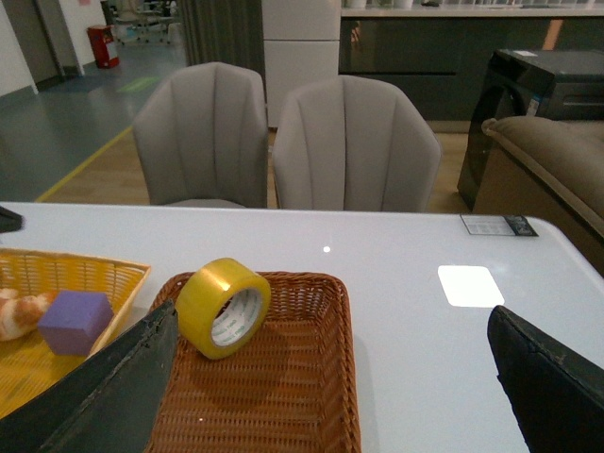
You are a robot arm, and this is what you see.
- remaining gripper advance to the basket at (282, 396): 20.2 centimeters
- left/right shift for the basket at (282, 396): 3.1 centimeters left
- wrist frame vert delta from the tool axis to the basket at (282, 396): 31.2 centimeters down
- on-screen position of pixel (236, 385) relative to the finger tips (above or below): below
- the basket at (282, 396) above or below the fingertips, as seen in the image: below
